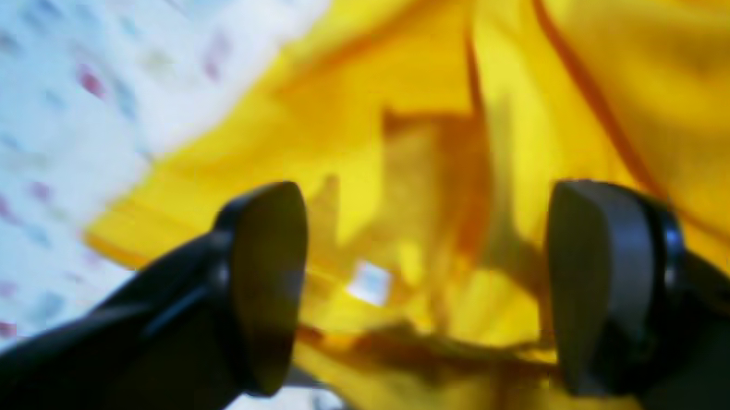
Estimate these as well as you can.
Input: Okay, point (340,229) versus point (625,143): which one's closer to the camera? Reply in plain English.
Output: In the depth comparison of point (340,229) and point (625,143), the closer one is point (625,143).
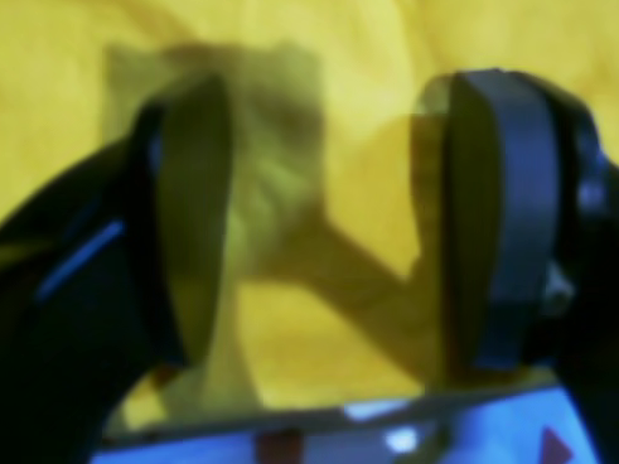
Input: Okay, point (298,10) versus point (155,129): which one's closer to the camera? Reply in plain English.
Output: In the depth comparison of point (298,10) and point (155,129), the closer one is point (155,129).
